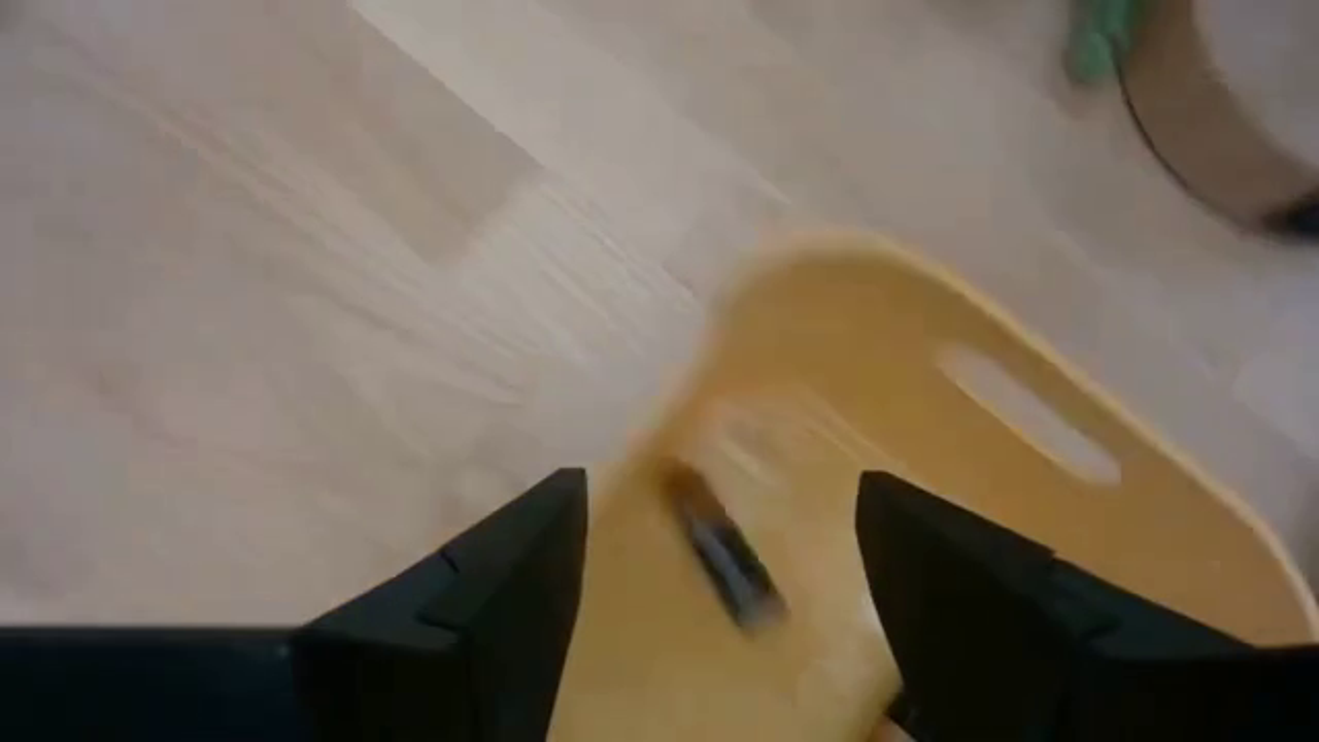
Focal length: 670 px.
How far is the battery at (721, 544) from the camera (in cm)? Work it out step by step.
Actual size ≈ 5.3 cm
Edge pixels: (674, 461), (764, 620)
Apparent size = √((764 − 674)² + (620 − 461)²) = 183 px
Distance from the camera = focal length × actual size ÷ apparent size = 670 × 5.3 ÷ 183 = 19.4 cm
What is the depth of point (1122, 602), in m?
0.064
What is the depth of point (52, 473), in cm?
18.7
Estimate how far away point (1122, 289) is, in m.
0.227
